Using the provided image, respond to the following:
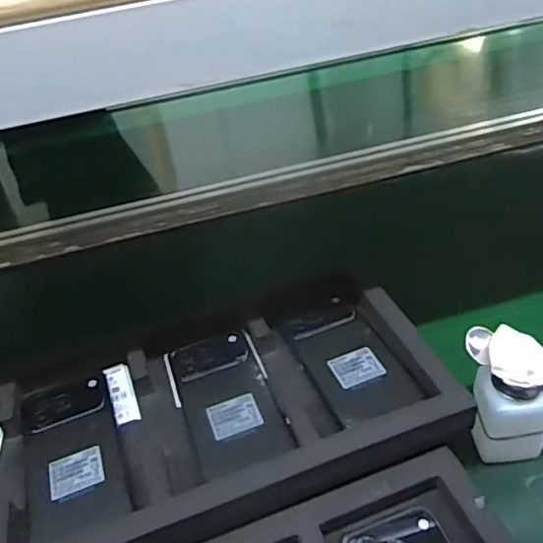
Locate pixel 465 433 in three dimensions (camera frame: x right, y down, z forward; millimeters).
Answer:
(176, 146, 519)

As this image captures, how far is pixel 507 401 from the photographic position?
0.463 m

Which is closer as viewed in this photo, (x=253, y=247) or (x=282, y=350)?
(x=282, y=350)

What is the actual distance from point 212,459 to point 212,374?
0.091 m

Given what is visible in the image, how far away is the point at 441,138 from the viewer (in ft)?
3.246

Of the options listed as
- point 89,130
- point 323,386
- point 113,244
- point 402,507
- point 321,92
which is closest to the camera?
point 402,507

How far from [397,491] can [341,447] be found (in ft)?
0.196

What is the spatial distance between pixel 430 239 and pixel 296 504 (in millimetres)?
567

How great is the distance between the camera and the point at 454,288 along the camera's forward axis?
0.924 metres

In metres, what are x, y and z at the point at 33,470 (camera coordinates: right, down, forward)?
(-0.187, 0.157, 0.453)

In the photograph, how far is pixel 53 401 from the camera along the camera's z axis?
50.9 cm

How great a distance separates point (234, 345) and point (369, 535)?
20.4cm

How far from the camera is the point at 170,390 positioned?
20.33 inches

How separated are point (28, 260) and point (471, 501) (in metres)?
0.670

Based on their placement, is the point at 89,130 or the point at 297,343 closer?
the point at 297,343

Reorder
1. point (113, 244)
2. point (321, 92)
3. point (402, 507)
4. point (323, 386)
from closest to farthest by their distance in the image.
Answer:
point (402, 507)
point (323, 386)
point (113, 244)
point (321, 92)

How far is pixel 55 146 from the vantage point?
124.5 cm

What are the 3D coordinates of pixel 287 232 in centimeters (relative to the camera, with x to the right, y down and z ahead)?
(2.5, -6.0, 89.4)

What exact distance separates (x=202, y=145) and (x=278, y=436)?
202.7 cm

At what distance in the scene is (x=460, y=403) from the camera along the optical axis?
438 mm

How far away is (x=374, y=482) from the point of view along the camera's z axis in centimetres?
44.2

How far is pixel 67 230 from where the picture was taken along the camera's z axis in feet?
2.947
